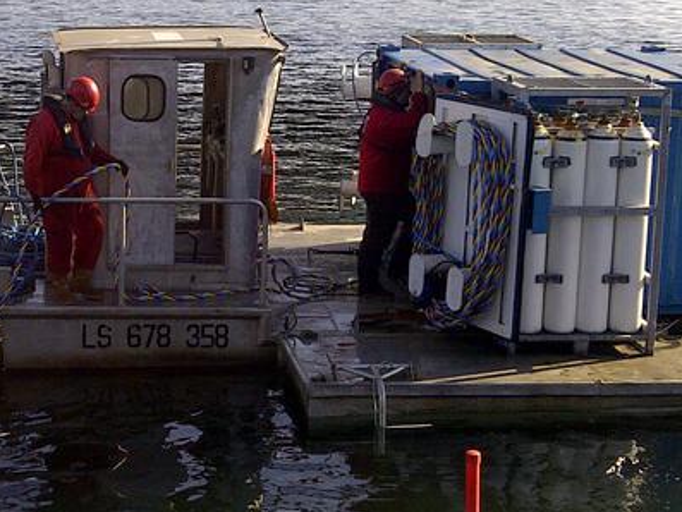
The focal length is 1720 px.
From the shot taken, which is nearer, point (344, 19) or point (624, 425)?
point (624, 425)

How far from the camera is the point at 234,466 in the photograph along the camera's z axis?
1352cm

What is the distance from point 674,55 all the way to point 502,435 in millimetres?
5051

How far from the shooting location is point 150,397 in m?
15.0

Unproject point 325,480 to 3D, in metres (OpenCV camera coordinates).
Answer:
(-0.12, 1.73, 13.33)

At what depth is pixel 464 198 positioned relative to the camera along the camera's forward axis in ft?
47.7

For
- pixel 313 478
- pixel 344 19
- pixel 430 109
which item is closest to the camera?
pixel 313 478

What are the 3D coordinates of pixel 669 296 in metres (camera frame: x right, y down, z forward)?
(2.87, 0.35, 15.46)

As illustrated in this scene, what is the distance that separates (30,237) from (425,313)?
3571mm

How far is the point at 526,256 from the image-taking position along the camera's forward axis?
46.1 ft

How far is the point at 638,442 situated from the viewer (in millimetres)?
14194

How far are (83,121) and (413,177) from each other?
3.01 meters

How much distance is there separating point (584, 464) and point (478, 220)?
7.04ft

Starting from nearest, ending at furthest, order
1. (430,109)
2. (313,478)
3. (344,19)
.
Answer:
(313,478) < (430,109) < (344,19)

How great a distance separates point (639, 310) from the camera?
1454cm

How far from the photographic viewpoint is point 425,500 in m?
13.0

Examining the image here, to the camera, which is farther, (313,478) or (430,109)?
(430,109)

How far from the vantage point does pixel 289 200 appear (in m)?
25.3

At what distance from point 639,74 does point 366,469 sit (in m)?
4.34

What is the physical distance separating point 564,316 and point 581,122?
5.27 feet

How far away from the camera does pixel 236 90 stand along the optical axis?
14.9 m

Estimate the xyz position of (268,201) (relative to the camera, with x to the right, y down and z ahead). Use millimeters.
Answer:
(-675, -506, 16070)
